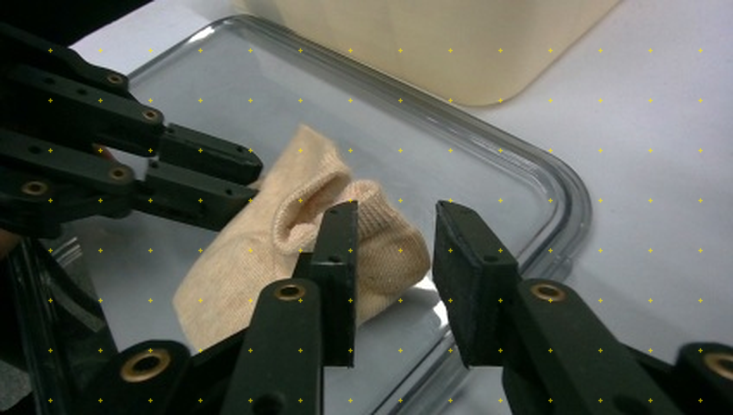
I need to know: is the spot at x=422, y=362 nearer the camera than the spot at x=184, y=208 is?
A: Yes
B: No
A

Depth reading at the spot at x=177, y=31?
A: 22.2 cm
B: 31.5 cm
B

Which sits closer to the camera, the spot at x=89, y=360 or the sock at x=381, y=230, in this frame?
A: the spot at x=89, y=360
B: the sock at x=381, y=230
B

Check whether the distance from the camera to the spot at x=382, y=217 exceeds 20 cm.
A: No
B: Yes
A

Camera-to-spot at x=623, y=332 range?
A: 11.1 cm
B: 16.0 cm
A

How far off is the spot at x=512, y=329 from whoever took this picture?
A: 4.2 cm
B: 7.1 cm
B

